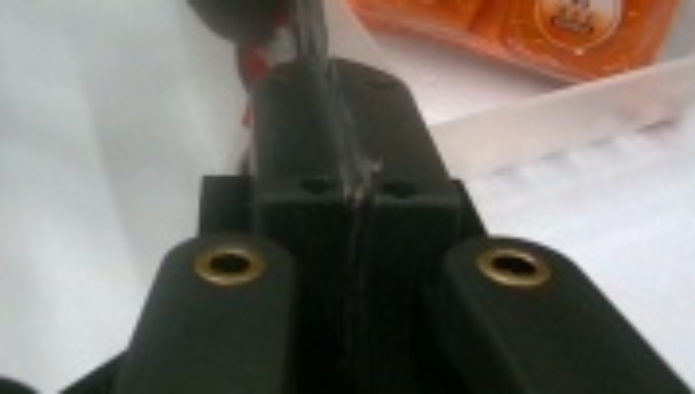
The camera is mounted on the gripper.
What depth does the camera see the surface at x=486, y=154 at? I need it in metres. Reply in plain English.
Measured from the camera, the surface at x=486, y=154 is 0.358 metres away.
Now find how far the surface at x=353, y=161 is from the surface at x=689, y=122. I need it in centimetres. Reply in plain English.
The segment joining the surface at x=689, y=122 and the surface at x=353, y=161 has a length of 36.0 centimetres.
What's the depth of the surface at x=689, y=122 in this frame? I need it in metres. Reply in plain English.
Seen from the camera, the surface at x=689, y=122 lies at a depth of 0.413 metres.
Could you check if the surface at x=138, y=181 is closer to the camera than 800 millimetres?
yes
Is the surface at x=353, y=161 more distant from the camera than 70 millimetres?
yes
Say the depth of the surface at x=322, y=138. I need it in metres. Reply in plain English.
The surface at x=322, y=138 has a depth from the camera of 0.094 metres.
